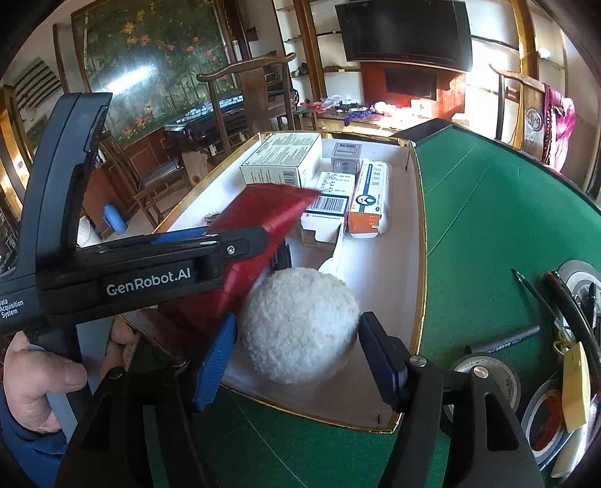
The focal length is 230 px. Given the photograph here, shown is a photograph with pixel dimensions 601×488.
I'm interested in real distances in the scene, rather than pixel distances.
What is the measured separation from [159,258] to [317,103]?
2738mm

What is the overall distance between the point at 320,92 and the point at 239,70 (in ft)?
6.467

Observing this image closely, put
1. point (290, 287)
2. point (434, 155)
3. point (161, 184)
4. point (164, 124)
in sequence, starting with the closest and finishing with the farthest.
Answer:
point (290, 287) → point (434, 155) → point (161, 184) → point (164, 124)

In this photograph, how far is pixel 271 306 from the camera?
103mm

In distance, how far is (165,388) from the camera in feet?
0.189

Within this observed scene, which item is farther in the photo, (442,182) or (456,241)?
(442,182)

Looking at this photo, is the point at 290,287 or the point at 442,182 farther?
the point at 442,182

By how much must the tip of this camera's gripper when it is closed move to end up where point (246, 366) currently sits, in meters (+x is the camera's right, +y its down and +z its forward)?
(-0.035, 0.037, 0.011)

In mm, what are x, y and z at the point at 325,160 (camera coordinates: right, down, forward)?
(37, -125, 285)

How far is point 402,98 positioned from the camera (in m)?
1.679

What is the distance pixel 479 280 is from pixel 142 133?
296.0 centimetres

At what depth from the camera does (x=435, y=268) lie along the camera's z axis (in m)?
0.177

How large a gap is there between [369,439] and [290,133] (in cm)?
34.1

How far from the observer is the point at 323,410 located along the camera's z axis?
11.6 centimetres

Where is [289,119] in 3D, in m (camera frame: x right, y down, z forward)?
(-0.043, -0.707, 1.056)

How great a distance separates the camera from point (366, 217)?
0.652 ft

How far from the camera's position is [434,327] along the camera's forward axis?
0.144 m

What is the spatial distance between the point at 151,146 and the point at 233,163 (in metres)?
2.569

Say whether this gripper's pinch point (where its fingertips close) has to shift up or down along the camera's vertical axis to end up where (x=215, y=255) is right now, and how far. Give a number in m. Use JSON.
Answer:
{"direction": "up", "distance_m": 0.037}

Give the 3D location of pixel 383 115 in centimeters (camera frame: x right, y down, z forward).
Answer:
(82.4, -134.7, 182.0)

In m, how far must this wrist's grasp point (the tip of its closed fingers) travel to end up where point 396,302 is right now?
0.077

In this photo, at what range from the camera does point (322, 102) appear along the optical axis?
2.160 meters

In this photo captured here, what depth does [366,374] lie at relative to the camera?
0.127 m

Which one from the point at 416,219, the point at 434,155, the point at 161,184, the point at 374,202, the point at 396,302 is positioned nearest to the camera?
the point at 396,302

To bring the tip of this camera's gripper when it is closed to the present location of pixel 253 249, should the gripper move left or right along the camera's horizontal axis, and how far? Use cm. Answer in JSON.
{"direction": "left", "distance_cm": 2.6}

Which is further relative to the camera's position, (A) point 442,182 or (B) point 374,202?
(A) point 442,182

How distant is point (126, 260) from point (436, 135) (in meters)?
0.549
